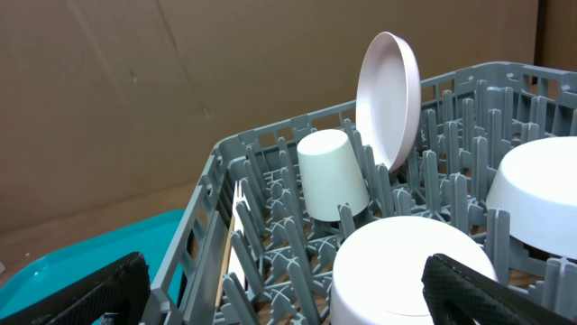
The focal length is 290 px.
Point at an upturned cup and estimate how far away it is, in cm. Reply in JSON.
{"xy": [332, 176], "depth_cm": 30.3}
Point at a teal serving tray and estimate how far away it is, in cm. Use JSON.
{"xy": [53, 262], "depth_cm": 49.4}
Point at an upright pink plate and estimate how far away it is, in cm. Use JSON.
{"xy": [389, 95], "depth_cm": 39.1}
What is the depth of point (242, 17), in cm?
51.9
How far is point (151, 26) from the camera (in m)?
0.519
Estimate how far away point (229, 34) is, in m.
0.530
